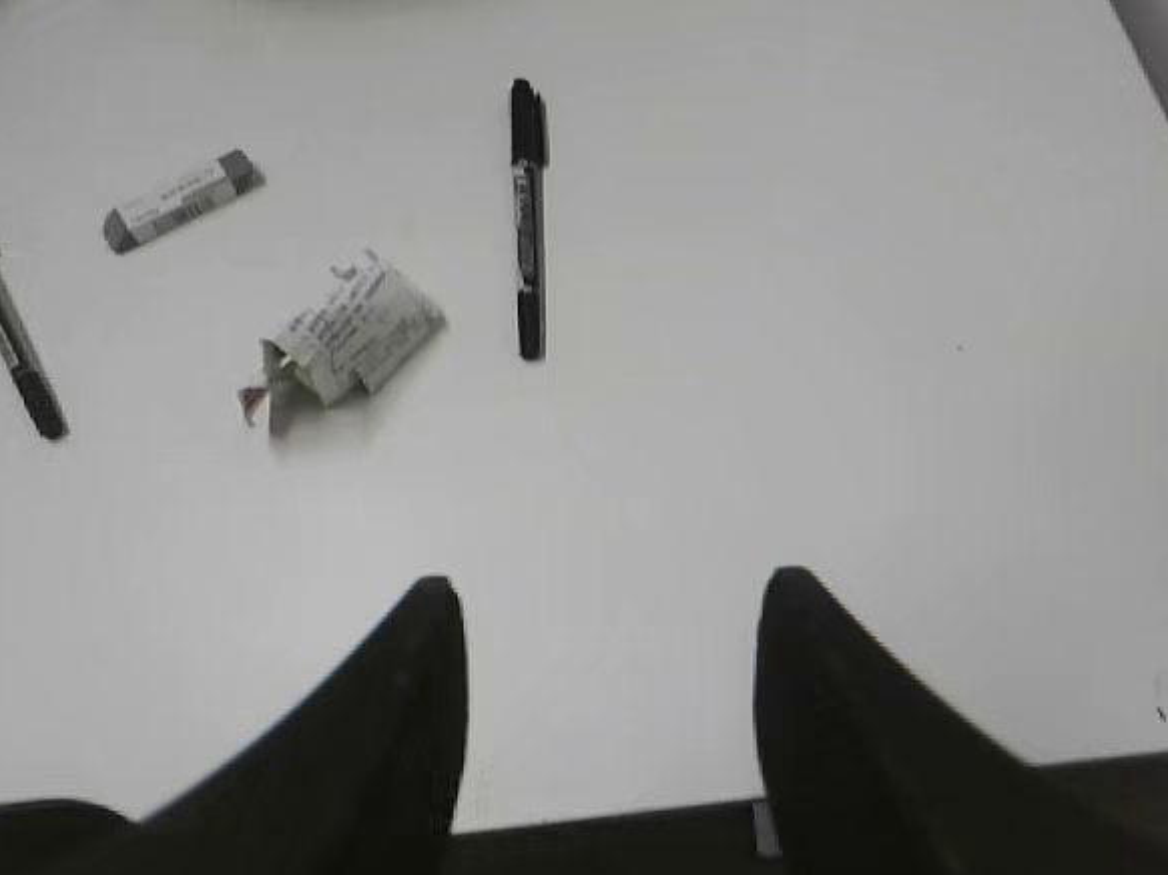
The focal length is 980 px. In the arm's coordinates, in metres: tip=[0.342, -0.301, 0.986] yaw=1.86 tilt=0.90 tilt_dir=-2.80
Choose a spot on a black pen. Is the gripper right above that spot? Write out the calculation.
Black pen: at (530, 151)
Spot straight below the gripper: (648, 832)
Error right in the picture ≈ -0.043 m
Error up in the picture ≈ 0.263 m
Picture right, in the arm's axes = (cos(yaw), sin(yaw)) = (cos(1.86), sin(1.86)) = (-0.285, 0.958)
Picture up, in the arm's axes = (-sin(yaw), cos(yaw)) = (-0.958, -0.285)
Move = error right × picture right + error up × picture up = -0.043 × (-0.285, 0.958) + 0.263 × (-0.958, -0.285) = (-0.240, -0.116) m
New position = tip + move = (0.342, -0.301) + (-0.240, -0.116) = (0.102, -0.417) m
Distance to move = √((-0.240)² + (-0.116)²) = 0.267 m
Lined up (within 0.02 m)? 0.267 ≥ 0.02, so no
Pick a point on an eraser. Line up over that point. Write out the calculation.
Eraser: at (231, 175)
Spot straight below the gripper: (648, 832)
Error right in the picture ≈ -0.163 m
Error up in the picture ≈ 0.251 m
Picture right, in the arm's axes = (cos(yaw), sin(yaw)) = (cos(1.86), sin(1.86)) = (-0.285, 0.958)
Picture up, in the arm's axes = (-sin(yaw), cos(yaw)) = (-0.958, -0.285)
Move = error right × picture right + error up × picture up = -0.163 × (-0.285, 0.958) + 0.251 × (-0.958, -0.285) = (-0.194, -0.228) m
New position = tip + move = (0.342, -0.301) + (-0.194, -0.228) = (0.148, -0.529) m
Distance to move = √((-0.194)² + (-0.228)²) = 0.299 m
Lined up already (within 0.02 m)? 0.299 ≥ 0.02, so no
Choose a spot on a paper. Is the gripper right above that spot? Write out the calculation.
Paper: at (344, 346)
Spot straight below the gripper: (648, 832)
Error right in the picture ≈ -0.101 m
Error up in the picture ≈ 0.155 m
Picture right, in the arm's axes = (cos(yaw), sin(yaw)) = (cos(1.86), sin(1.86)) = (-0.285, 0.958)
Picture up, in the arm's axes = (-sin(yaw), cos(yaw)) = (-0.958, -0.285)
Move = error right × picture right + error up × picture up = -0.101 × (-0.285, 0.958) + 0.155 × (-0.958, -0.285) = (-0.120, -0.141) m
New position = tip + move = (0.342, -0.301) + (-0.120, -0.141) = (0.222, -0.442) m
Distance to move = √((-0.120)² + (-0.141)²) = 0.185 m
Lined up (within 0.02 m)? 0.185 ≥ 0.02, so no
